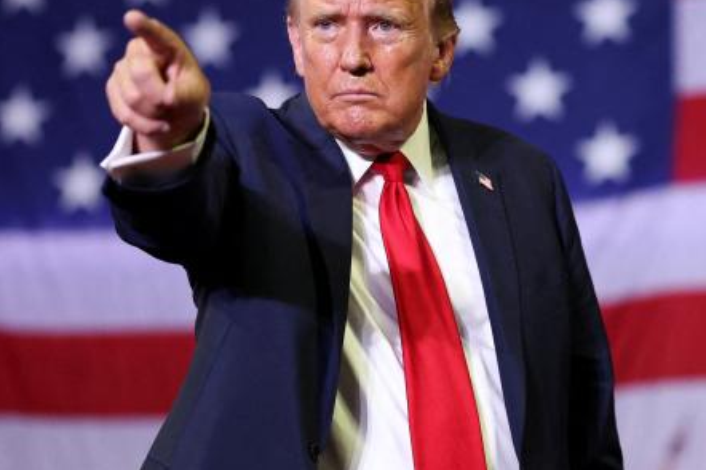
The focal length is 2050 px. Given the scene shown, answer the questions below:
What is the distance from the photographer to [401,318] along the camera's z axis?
201 centimetres

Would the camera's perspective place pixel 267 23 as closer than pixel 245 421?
No

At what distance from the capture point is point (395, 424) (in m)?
1.97

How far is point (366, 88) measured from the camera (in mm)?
2020

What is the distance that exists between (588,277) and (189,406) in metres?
0.51

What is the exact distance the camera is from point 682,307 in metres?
8.97

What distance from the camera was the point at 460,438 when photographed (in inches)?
77.1

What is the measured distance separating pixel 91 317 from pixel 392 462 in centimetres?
795

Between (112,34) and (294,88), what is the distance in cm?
98

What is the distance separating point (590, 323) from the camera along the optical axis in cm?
219

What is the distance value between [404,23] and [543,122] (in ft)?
24.4

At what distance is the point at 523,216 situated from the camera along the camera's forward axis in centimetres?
214

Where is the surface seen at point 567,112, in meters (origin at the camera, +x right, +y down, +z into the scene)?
(0.99, -0.56, 9.37)

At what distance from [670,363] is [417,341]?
7109mm

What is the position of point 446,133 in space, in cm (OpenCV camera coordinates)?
(10, -11, 218)

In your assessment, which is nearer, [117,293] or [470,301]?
[470,301]

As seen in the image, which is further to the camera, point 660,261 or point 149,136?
point 660,261

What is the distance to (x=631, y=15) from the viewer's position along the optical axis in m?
9.34

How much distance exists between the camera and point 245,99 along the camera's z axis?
2079mm

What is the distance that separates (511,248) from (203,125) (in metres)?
0.39

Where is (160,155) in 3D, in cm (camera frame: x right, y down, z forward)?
(-17, -7, 183)
